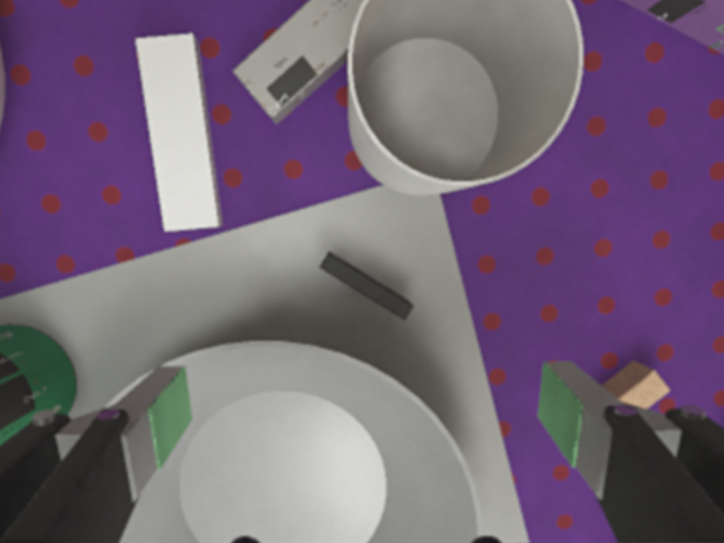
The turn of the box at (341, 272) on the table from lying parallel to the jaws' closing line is 33°.
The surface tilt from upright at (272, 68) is 90°.
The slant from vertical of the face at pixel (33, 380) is 0°.
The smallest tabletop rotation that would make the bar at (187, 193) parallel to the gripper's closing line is 86°.
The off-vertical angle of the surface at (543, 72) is 1°.
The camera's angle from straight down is 6°.
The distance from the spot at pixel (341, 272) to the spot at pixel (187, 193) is 3.6 in.
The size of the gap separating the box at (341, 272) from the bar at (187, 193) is 2.3 in.
